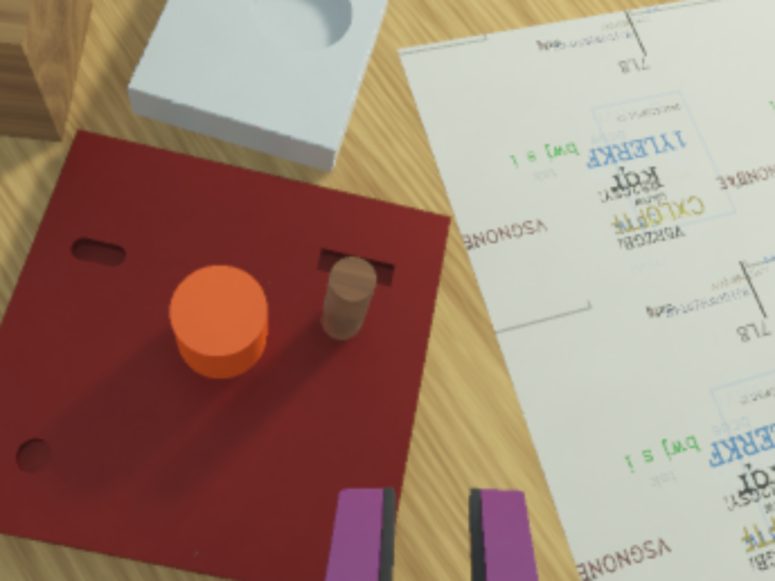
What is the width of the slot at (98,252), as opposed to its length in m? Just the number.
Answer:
0.008
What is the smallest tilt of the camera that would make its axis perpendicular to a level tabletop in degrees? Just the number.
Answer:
21
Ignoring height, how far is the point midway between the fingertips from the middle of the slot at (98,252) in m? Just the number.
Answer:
0.121
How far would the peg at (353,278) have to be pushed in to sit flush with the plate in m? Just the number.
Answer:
0.038
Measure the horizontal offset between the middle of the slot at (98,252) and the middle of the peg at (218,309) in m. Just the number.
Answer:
0.048
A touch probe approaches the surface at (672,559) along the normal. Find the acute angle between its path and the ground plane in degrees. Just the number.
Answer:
90
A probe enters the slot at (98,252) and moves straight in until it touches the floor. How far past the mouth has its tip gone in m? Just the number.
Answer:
0.005
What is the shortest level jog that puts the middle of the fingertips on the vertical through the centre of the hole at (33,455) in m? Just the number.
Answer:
0.095
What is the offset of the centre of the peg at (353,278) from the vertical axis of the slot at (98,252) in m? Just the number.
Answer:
0.079
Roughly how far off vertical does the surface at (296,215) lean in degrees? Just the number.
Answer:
90
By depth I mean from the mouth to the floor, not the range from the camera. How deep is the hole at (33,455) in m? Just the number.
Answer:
0.004
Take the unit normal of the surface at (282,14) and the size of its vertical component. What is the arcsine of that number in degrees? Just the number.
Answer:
90
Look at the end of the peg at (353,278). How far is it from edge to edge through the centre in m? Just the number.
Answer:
0.013
